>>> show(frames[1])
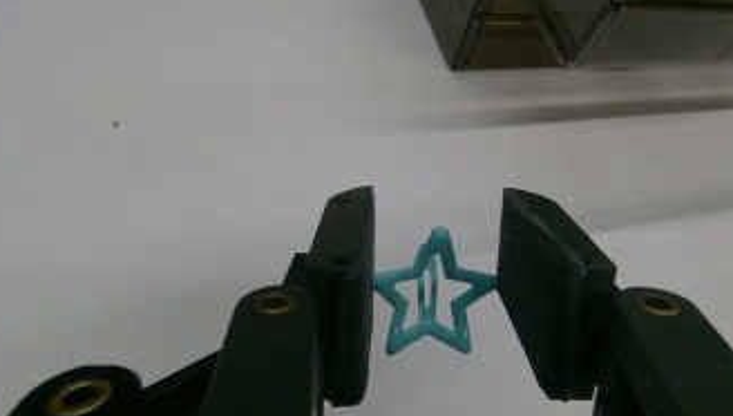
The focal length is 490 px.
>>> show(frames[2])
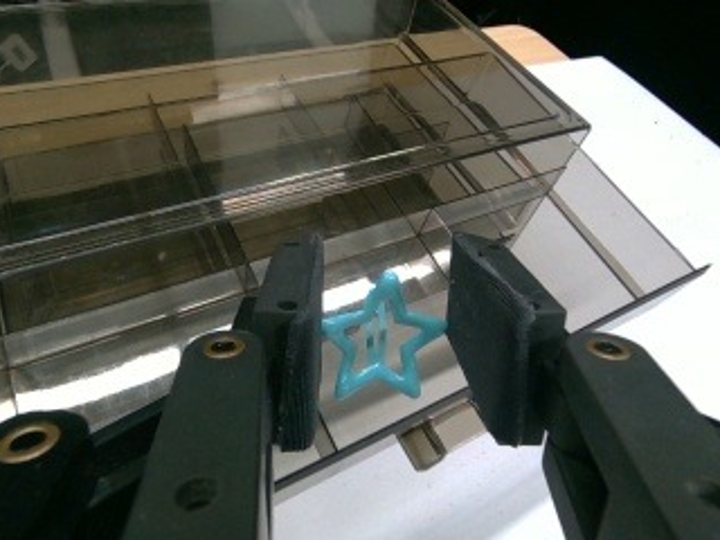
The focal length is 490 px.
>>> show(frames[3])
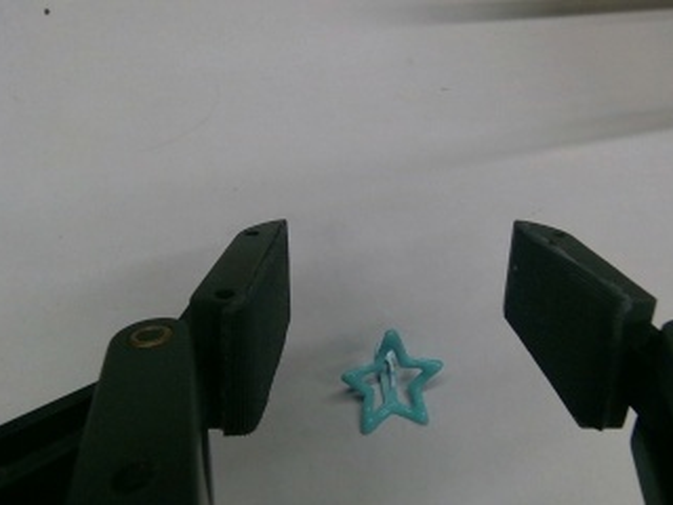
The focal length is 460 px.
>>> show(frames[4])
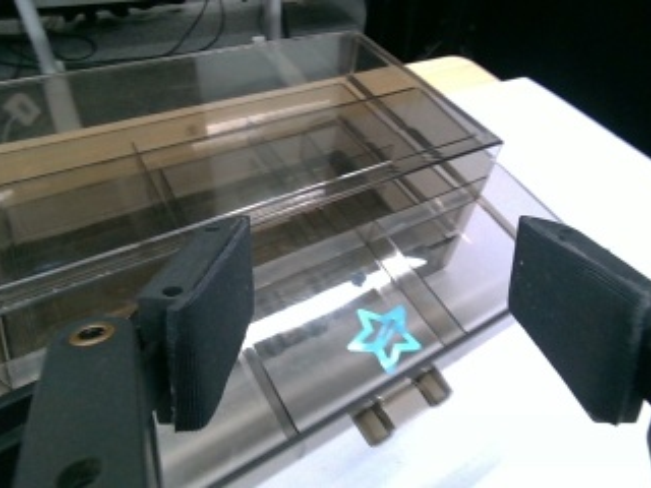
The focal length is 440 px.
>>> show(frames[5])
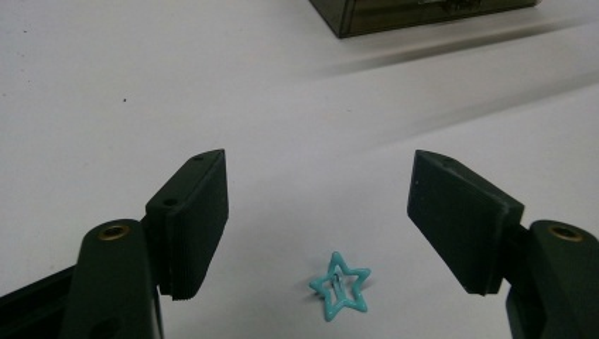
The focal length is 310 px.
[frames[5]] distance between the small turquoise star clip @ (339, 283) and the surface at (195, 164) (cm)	9.6
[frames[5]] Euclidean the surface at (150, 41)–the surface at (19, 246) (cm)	16.8
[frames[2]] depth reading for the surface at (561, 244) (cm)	21.5
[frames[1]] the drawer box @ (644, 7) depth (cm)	16.4
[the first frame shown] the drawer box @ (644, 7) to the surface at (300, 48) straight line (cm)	17.1
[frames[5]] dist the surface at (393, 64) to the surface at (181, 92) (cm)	16.3
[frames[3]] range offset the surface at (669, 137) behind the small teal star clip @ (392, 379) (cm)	5.2
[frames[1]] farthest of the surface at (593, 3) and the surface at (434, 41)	surface at (434, 41)
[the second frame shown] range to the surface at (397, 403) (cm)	22.4
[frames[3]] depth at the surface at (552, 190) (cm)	17.6
